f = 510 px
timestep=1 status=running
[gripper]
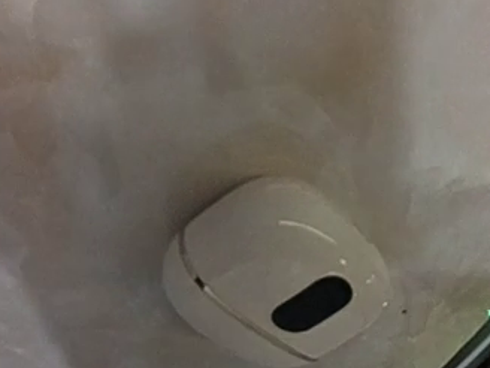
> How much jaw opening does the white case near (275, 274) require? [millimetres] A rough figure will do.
45
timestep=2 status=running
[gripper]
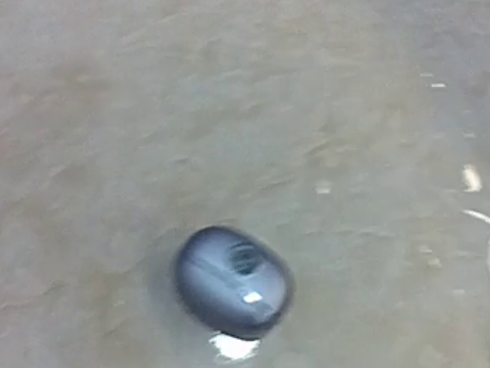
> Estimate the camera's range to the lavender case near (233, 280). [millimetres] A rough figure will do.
251
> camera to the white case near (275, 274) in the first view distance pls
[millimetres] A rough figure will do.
107
